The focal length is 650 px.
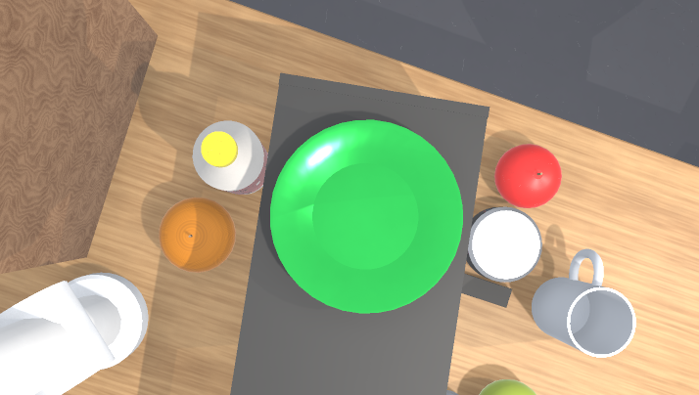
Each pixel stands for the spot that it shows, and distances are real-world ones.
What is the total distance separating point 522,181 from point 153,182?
1.358 ft

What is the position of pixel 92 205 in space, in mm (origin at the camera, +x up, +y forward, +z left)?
(-9, 702, 280)

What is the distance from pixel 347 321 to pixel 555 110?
1243 mm

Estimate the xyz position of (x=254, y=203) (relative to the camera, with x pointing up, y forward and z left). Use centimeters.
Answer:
(-0.7, 75.0, 11.0)

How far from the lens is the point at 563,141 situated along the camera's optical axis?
775 millimetres

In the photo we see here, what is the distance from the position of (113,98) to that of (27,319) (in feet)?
0.785

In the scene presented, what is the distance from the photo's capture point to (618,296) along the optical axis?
0.674 metres

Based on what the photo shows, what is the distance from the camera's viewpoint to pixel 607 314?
723 mm

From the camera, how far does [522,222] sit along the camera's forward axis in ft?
2.408

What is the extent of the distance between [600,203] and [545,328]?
16.4 centimetres

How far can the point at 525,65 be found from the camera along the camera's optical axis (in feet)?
5.410

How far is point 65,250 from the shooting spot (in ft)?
2.168

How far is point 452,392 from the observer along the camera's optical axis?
2.468 ft

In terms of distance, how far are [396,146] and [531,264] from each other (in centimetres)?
26.4

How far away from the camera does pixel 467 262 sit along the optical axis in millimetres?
764

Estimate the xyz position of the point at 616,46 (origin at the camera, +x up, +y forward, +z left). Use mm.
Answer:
(383, 1665, -676)

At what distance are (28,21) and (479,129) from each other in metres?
0.369

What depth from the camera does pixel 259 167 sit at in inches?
24.08
